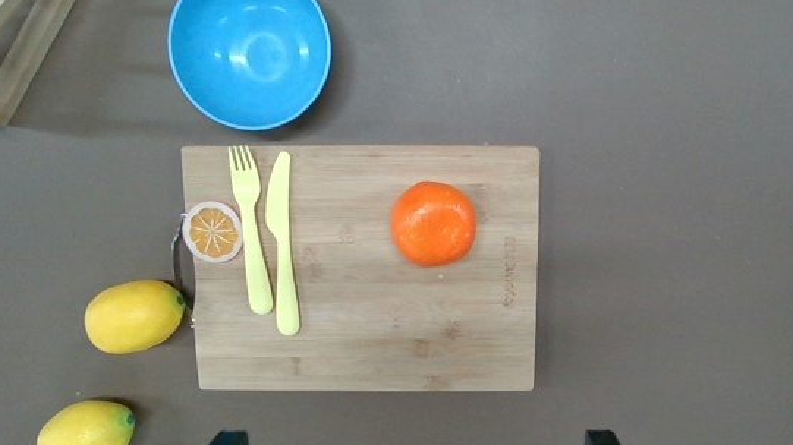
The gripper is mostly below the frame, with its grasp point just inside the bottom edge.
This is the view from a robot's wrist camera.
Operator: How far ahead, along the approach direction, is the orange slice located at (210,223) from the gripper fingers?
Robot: 14 in.
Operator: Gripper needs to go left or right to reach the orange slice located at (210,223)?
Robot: Left.
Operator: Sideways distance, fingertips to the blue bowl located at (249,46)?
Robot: Left 7 in.
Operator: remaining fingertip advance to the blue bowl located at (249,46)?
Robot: 14 in.
